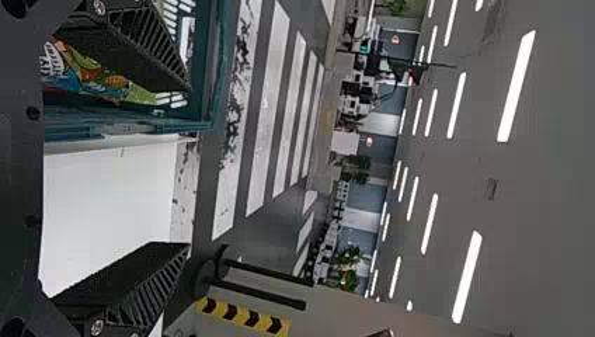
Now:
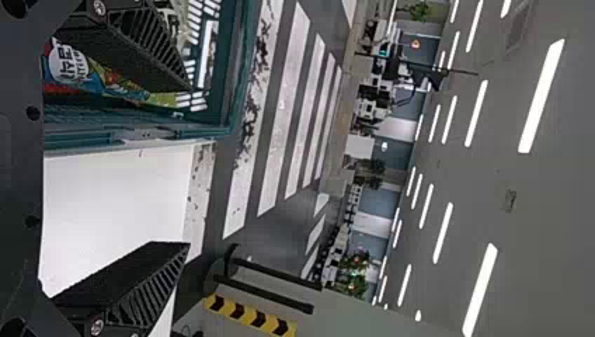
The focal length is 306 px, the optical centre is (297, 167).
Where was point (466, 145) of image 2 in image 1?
[448, 137]
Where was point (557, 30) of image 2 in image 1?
[527, 24]
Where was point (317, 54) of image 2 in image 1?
[299, 52]
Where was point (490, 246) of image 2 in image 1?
[475, 234]
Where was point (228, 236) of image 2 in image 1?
[217, 237]
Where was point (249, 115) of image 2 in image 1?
[232, 115]
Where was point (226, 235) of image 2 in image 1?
[215, 236]
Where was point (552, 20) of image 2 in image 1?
[523, 12]
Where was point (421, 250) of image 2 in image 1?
[409, 242]
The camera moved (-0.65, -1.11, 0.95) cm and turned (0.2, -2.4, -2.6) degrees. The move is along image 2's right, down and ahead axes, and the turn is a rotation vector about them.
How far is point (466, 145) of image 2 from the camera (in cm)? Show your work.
In image 1: (448, 137)
Lens distortion: small
Corrected for the turn = (448, 137) rotated by (-0.2, 2.4, 2.6) degrees = (465, 145)
Disparity in x = 465 - 466 = -1 px, too small to triangulate
Depth by eye: about 589.6 cm
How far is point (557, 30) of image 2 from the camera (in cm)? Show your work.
In image 1: (527, 24)
Lens distortion: small
Corrected for the turn = (527, 24) rotated by (-0.2, 2.4, 2.6) degrees = (554, 32)
Disparity in x = 554 - 557 = -3 px, too small to triangulate
Depth by eye: about 341.4 cm
